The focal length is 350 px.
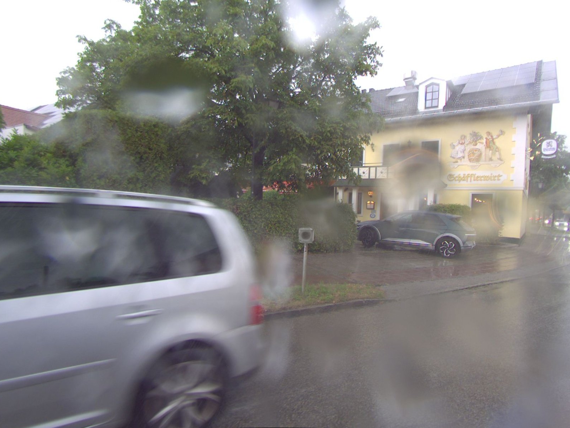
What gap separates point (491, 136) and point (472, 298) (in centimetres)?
841

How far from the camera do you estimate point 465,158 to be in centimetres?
1961

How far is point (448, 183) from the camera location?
65.8 feet

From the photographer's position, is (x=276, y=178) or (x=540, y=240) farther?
(x=540, y=240)

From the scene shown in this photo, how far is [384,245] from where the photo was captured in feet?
45.8

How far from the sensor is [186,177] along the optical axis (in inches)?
370

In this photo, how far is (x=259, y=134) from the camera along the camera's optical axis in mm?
9690

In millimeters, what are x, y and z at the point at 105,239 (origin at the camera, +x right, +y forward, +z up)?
(-1125, 2175, -154)

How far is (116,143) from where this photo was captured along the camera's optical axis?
7.66 m

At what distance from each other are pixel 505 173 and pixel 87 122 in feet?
63.3

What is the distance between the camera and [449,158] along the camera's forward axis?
65.9ft

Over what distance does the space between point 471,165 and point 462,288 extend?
1387 centimetres

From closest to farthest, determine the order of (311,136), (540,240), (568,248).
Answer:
(311,136) → (568,248) → (540,240)

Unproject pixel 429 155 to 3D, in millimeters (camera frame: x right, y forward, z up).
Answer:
(8427, 20720, 3263)

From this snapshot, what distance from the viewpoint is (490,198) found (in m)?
18.9

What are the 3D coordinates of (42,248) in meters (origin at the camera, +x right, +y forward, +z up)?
(-1.39, 1.98, -0.19)

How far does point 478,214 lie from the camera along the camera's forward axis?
17413 millimetres

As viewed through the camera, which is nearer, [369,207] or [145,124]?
[145,124]

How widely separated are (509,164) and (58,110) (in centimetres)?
1980

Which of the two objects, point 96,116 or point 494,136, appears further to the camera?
point 494,136

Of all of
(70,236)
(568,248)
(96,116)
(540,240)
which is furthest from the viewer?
(540,240)

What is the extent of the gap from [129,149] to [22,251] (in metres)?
6.53

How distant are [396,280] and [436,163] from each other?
14184 mm
